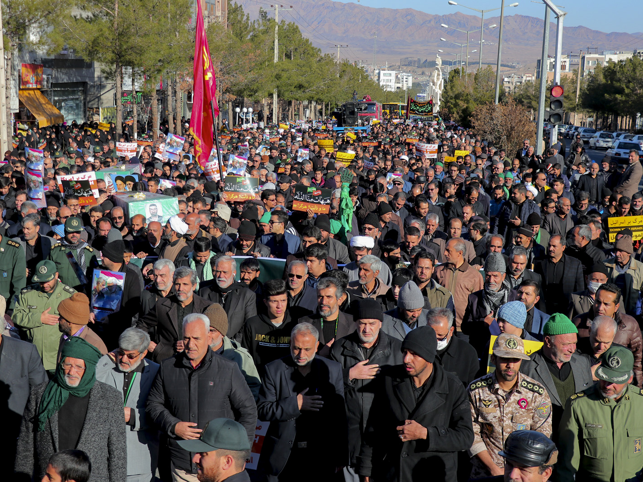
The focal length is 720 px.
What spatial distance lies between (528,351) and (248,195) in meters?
8.22

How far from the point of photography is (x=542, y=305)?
7330 millimetres

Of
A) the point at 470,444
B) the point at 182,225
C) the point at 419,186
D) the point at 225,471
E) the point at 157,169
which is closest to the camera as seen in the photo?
the point at 225,471

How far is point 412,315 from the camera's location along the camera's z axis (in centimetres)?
584

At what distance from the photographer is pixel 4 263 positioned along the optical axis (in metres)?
7.63

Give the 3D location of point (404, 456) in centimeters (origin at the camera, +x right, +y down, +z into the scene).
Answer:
(49, 127, 424)

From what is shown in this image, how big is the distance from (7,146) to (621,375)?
1958 centimetres

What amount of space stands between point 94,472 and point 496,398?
2.49 metres

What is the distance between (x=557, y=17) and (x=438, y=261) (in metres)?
11.2

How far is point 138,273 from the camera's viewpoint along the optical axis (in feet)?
24.0

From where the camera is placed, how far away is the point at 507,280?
7.24 m

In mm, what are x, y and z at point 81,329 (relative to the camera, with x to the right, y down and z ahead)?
(-1855, 681, 5539)

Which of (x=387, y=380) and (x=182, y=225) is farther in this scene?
(x=182, y=225)

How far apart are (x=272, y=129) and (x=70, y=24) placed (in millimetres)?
12682

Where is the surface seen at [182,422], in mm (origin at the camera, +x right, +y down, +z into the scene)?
(-880, 1146, 4540)

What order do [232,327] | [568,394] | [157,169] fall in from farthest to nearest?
[157,169], [232,327], [568,394]

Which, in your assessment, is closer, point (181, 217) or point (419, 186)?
point (181, 217)

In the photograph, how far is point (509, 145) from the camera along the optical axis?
2885 centimetres

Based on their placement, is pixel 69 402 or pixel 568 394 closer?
pixel 69 402

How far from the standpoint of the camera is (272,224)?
9001 millimetres

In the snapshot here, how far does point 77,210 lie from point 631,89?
61.0m

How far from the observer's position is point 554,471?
4449 millimetres

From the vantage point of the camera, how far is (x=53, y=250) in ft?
26.0
